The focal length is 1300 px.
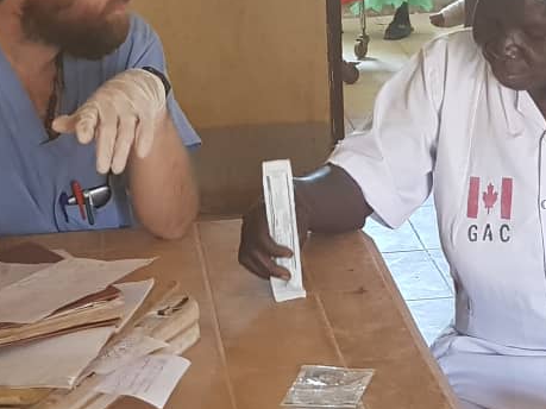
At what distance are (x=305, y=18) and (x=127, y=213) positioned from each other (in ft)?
5.73

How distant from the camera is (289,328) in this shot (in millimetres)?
1566

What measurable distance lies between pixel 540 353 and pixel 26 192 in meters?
0.80

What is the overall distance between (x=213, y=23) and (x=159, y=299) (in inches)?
88.2

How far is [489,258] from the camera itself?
1828 millimetres

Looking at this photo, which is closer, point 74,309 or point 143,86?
point 74,309

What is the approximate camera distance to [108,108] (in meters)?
1.78

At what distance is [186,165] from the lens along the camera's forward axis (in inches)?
80.4

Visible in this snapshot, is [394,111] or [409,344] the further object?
[394,111]

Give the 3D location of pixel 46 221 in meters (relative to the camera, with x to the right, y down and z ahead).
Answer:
(-0.35, 0.03, 2.02)

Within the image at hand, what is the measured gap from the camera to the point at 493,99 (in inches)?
72.2

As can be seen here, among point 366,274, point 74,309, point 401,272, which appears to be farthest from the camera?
point 401,272

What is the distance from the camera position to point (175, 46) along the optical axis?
377cm

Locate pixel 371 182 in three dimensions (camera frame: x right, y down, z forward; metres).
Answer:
(0.14, -0.03, 1.87)

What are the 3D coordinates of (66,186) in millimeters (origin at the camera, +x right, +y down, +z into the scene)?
(-320, -29, 2022)

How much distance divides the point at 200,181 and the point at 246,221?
6.99 feet

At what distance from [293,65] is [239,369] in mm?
2426

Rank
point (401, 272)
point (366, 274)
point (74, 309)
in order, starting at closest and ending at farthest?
point (74, 309), point (366, 274), point (401, 272)

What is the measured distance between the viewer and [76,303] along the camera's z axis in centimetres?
148

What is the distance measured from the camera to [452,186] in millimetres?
1858

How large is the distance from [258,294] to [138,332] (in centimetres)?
24

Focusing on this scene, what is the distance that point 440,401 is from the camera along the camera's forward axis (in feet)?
4.45
